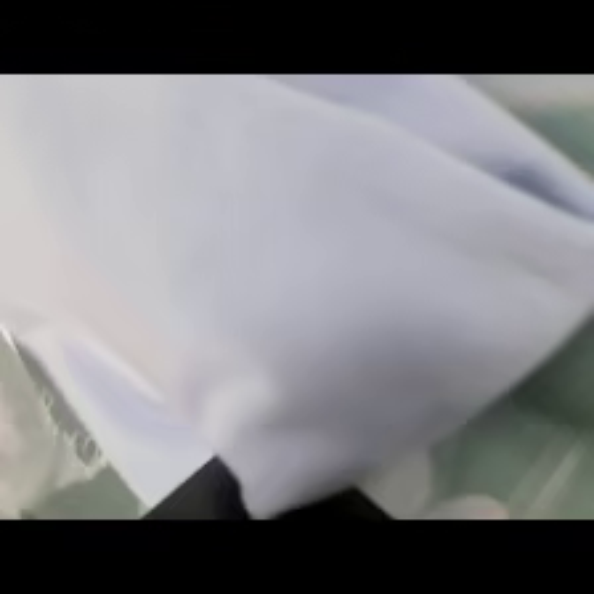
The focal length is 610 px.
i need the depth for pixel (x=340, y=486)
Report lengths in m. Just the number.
0.151
